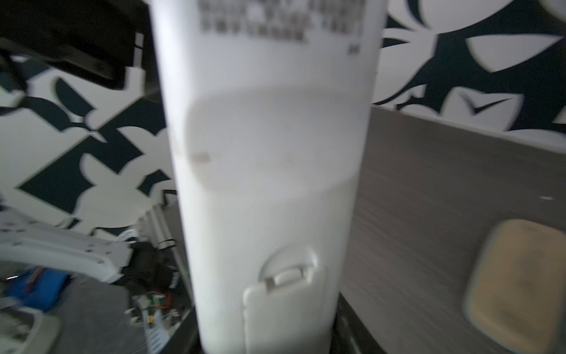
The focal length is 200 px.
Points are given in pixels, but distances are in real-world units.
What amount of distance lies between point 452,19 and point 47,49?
61.7cm

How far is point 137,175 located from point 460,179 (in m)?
0.87

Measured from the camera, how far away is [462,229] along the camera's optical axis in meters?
0.36

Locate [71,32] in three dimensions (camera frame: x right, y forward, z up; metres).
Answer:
(-0.125, 0.124, 0.086)

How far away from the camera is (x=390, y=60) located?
1.754ft

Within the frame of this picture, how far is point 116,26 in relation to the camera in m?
0.14

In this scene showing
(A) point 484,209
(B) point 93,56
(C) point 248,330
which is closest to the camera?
(C) point 248,330

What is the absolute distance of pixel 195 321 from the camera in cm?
6.1

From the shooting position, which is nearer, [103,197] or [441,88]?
[441,88]

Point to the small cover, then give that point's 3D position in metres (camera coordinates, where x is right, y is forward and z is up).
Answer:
[285, 306], at (0.004, 0.057, -0.034)

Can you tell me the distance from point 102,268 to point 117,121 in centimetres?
38.8

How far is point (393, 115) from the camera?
57.1 cm

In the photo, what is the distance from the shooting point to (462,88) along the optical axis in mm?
456

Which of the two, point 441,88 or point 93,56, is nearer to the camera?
point 93,56

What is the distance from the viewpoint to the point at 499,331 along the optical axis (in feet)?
0.82

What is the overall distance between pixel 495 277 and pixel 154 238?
78.0cm

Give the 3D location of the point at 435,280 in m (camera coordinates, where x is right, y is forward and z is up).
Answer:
(0.278, 0.332, -0.159)

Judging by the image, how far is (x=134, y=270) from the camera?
40.3cm

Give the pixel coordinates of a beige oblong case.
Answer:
(517, 287)
